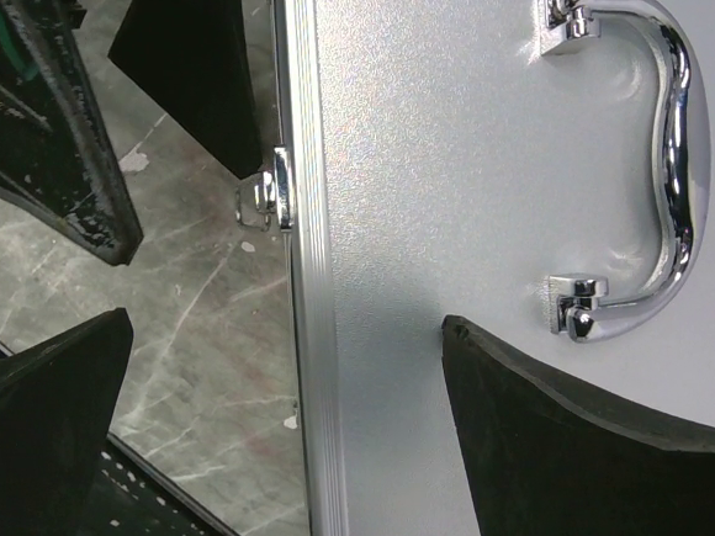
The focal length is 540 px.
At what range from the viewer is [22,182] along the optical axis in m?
0.129

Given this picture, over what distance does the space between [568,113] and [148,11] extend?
6.15 inches

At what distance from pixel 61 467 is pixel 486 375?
9.0 cm

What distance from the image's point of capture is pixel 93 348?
119 millimetres

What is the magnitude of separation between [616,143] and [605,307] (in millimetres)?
51

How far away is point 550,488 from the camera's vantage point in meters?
0.087

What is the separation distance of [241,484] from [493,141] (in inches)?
9.75

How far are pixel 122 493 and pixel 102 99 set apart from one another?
8.94 inches

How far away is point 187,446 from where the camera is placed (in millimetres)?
306

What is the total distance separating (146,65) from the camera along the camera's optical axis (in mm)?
206

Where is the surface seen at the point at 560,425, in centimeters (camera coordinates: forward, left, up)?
(8.4, -3.0, -2.4)

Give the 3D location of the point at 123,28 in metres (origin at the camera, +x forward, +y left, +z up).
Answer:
(0.202, 0.093, 0.095)

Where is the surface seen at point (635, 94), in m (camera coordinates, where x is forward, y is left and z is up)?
(0.173, -0.085, 0.054)

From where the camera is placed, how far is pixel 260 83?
11.64 inches

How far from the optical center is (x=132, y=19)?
0.199 meters

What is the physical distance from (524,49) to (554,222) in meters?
0.053

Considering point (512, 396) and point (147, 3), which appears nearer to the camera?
point (512, 396)

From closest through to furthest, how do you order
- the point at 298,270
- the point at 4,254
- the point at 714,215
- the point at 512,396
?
the point at 512,396, the point at 298,270, the point at 714,215, the point at 4,254

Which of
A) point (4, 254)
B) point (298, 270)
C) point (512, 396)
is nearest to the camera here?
point (512, 396)

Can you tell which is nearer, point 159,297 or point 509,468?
point 509,468

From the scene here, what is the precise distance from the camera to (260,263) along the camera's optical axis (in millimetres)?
305

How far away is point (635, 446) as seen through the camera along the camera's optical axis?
0.217 ft

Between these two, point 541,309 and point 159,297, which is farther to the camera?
point 159,297
